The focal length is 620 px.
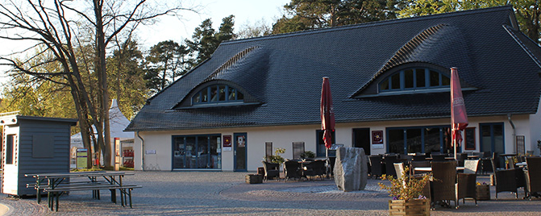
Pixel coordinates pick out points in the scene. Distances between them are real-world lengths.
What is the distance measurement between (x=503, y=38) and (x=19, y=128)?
1844 cm

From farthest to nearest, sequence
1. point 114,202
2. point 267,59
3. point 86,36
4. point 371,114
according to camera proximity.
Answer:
point 86,36, point 267,59, point 371,114, point 114,202

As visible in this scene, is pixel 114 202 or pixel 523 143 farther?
pixel 523 143

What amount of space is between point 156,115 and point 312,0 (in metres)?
19.0

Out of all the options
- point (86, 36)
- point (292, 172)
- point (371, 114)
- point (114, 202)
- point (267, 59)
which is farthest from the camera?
point (86, 36)

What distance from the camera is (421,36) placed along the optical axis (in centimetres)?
2602

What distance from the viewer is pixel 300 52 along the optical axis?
97.8 ft

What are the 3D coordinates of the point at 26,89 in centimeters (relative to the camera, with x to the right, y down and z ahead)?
(-1129, -85, 2937)

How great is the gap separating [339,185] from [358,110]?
10.3 m

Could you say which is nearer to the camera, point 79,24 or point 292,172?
point 292,172

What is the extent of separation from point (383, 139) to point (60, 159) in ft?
41.6

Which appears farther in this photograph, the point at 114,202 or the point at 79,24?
the point at 79,24

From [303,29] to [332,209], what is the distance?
34380 millimetres

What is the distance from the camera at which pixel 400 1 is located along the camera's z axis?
43.8m

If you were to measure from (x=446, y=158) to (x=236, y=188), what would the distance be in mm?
5887

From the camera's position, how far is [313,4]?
44.3 metres

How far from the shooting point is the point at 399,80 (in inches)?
960

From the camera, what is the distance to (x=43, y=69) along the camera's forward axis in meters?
40.8

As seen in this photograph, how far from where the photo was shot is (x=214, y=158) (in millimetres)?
27924

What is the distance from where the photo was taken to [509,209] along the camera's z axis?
32.4ft

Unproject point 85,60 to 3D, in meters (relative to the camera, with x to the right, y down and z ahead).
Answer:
(-9.90, -2.58, 33.72)

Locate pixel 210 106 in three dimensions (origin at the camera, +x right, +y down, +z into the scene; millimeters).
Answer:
(-2750, -58, 28444)

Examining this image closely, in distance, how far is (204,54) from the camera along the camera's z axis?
56.4 m
